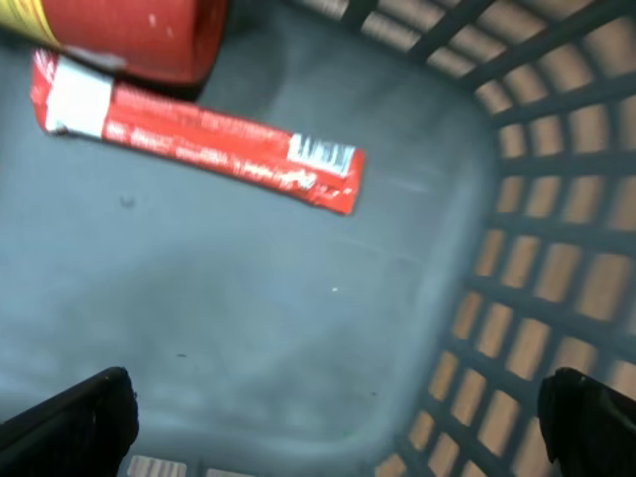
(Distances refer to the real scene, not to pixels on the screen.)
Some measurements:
Between the spot at pixel x=53, y=102 and the spot at pixel x=456, y=293, the distance is 21.7 cm.
The additional distance from the camera to the spot at pixel x=345, y=422, beyond the spot at pixel x=528, y=379, is 6.3 cm.
Measured in 3D, the distance from the spot at pixel x=414, y=363 to the spot at pixel x=559, y=365 is 8.8 cm.
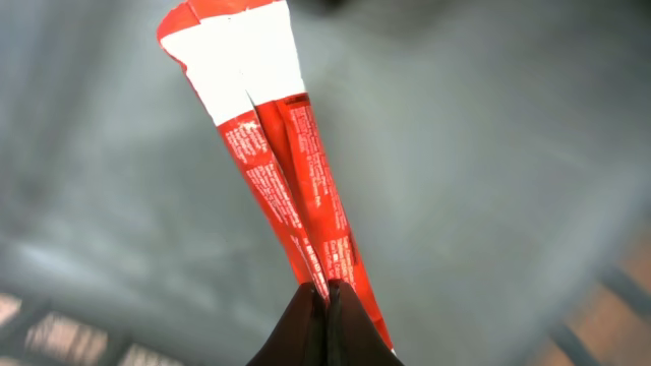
Between the spot at pixel x=412, y=142 and the spot at pixel x=262, y=216, the distance is 7.6 cm.
Measured in 3D, the distance from the spot at pixel x=552, y=86 to the spot at pixel x=202, y=136 is 15.6 cm.
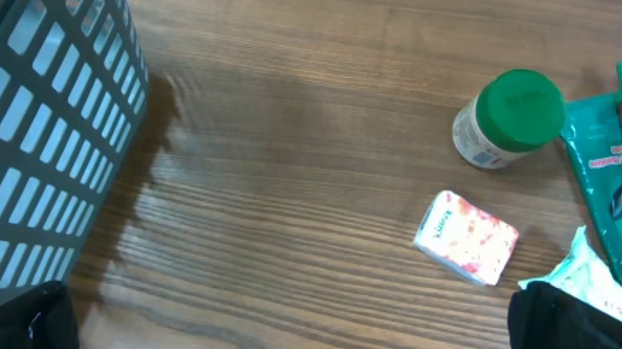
Between the spot at pixel x=361, y=278 and the spot at pixel x=134, y=332, the distance is 20.0 cm.
Measured in 3D, the distance from the spot at pixel x=462, y=182 to the spot at pixel x=242, y=334 is 24.3 cm.
